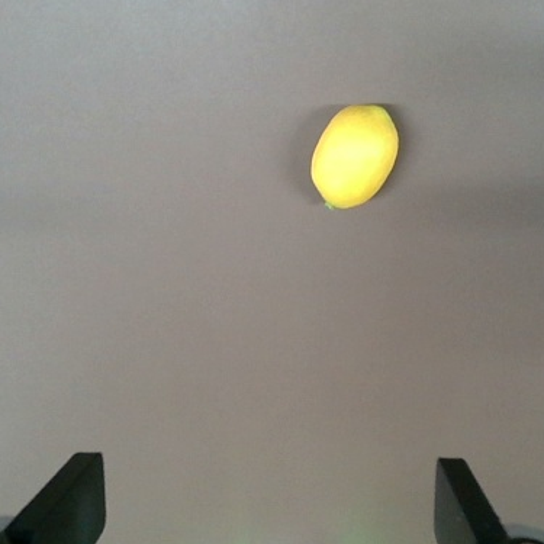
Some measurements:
The TCP must translate sideways to align with the lemon @ [354, 157], by 0.047m to the right.
In the pointing direction, the distance still to close between the jaws and the lemon @ [354, 157] is 0.282m.
In the wrist camera image, pointing straight at the lemon @ [354, 157] requires the gripper to move up.
